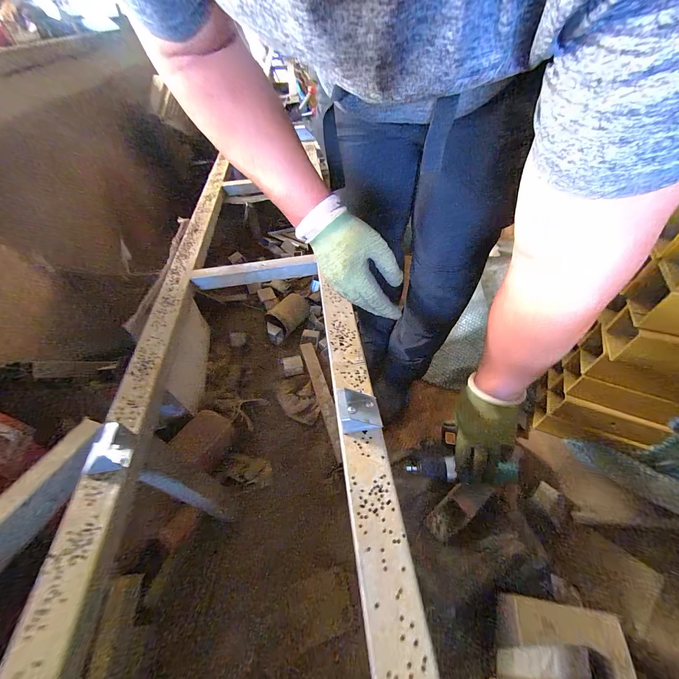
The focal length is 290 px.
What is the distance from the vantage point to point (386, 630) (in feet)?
0.78

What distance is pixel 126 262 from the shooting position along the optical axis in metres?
1.03

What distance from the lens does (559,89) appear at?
0.19 meters

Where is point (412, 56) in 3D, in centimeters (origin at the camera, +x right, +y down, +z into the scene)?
(4.9, -19.1, 19.6)

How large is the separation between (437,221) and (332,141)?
9.03 inches

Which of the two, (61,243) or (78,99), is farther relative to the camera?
(78,99)

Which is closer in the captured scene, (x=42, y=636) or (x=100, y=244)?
(x=42, y=636)

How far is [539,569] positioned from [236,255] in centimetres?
142.6

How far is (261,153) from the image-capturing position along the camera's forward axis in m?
0.36

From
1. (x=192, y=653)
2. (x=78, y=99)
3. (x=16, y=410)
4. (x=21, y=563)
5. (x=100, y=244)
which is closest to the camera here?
(x=21, y=563)

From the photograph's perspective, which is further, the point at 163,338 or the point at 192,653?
the point at 192,653

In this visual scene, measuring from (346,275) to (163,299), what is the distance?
35.9 centimetres

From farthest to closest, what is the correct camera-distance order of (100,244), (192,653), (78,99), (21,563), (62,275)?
(78,99)
(100,244)
(62,275)
(192,653)
(21,563)

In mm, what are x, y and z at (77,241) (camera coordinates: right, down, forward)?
(-792, -296, 874)

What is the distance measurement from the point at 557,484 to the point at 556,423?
0.472 ft

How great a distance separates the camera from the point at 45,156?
0.95m

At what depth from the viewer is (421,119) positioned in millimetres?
405

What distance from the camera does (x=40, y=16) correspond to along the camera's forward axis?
1124mm

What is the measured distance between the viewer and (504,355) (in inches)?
15.11

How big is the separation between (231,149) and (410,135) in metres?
0.30

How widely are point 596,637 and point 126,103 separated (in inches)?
84.35

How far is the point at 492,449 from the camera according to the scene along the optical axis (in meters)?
0.50

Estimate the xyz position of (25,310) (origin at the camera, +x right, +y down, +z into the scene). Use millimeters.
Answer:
(-596, -56, 550)
